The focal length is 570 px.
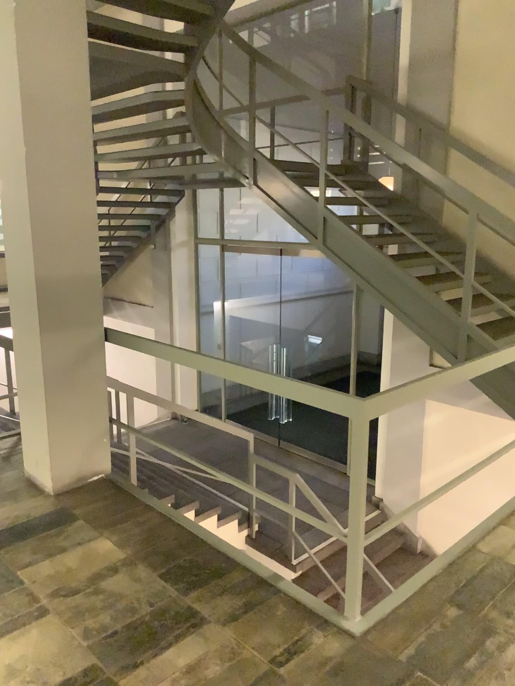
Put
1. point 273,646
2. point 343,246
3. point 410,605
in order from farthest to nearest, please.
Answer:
point 343,246 → point 410,605 → point 273,646

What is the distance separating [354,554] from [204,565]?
744 millimetres

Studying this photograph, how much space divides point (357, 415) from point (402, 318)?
2.40 metres

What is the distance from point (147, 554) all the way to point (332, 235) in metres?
2.96

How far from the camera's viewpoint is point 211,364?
263cm

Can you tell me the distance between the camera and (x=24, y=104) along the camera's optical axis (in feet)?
9.41

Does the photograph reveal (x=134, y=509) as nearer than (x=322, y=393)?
No

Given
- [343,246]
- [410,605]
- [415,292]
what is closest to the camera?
[410,605]

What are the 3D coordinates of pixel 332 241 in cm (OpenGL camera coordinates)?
(62, 77, -465)

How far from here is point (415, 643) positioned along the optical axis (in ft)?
6.82

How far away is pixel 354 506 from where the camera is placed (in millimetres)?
2094

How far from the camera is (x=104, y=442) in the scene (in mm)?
3416

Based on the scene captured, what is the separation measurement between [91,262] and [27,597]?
1.67m

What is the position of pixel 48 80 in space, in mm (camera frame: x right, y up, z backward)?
(-1033, 1267, -2820)

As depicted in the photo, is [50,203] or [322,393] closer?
[322,393]

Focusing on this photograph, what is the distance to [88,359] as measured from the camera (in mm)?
3197

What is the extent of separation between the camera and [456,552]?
2604 millimetres

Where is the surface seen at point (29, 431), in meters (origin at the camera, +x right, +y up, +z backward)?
(-1.34, -0.57, -3.35)

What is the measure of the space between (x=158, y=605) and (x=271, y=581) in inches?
18.6

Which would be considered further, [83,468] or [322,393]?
[83,468]

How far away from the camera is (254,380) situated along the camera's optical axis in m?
2.35

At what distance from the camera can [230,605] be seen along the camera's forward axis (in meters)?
2.27

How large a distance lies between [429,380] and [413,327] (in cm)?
206
